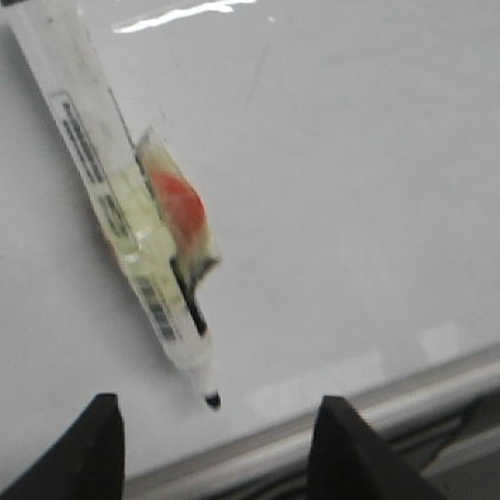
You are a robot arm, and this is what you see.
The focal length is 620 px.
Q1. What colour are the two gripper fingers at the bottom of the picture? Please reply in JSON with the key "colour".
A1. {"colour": "black"}

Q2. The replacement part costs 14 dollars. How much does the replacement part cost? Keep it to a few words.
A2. 14 dollars

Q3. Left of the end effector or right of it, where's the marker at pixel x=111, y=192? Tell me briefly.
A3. Hmm, left.

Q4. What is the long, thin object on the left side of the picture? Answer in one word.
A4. Marker

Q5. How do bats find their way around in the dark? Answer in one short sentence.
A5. Most bats use echolocation, listening for echoes of their own calls.

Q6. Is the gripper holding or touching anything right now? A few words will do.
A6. No, nothing between the fingers

